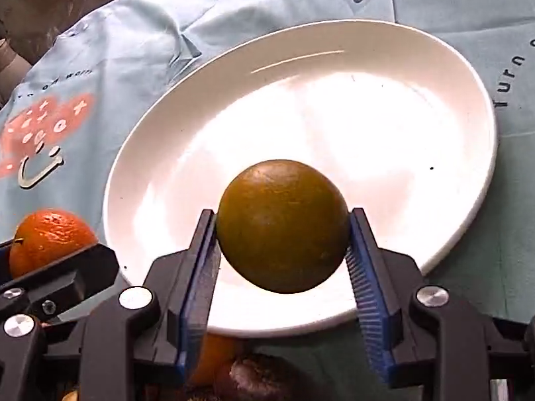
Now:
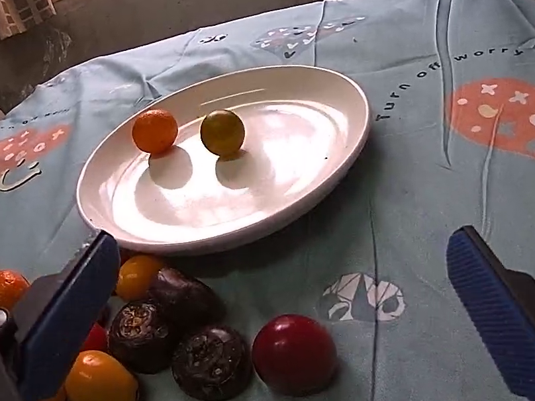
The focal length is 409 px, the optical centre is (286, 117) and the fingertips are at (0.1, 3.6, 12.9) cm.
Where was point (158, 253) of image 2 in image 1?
[229, 336]
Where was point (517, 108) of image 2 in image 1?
out of view
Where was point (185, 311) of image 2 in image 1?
out of view
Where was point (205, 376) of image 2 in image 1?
out of view
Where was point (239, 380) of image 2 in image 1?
out of view
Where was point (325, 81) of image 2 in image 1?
[420, 48]
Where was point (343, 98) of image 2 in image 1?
[451, 79]
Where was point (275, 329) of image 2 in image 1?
out of view
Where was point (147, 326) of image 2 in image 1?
out of view
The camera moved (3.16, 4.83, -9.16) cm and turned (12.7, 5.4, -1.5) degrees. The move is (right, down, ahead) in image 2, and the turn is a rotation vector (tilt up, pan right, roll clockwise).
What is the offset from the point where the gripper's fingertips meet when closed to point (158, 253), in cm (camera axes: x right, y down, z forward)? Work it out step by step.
Same point in image 1: (229, 336)
Lens distortion: large, but it has little effect on this depth
Without the rotation = (229, 336) rotated by (-12.7, -5.4, 1.5) degrees = (168, 475)
Parallax in y = 475 - 253 = 222 px
Pixels from centre = 475 - 117 = 358 px
Depth = (focal length * move down - pixels from centre * move ahead) / parallax = (409 * 4.83 - 358 * (-9.16)) / 222 = (1975.47 - (-3279.28)) / 222 = 5254.75 / 222 = 23.7 cm
Right of the camera ~ -8.0 cm
Down from the camera ~ 8.5 cm
Offset = (right, down, depth) - fingertips = (-8.0, 8.5, 23.7) - (0.1, 3.6, 12.9) = (-8.1, 4.9, 10.8) cm
Between the fingers? no
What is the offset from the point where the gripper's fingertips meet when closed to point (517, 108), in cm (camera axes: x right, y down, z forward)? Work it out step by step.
Same point in image 1: out of view, so can't triangulate
Depth ~ 28.0 cm
Right of the camera ~ 17.9 cm
Down from the camera ~ -0.7 cm
Offset = (right, down, depth) - fingertips = (17.9, -0.7, 28.0) - (0.1, 3.6, 12.9) = (17.8, -4.3, 15.1) cm
Between the fingers? no
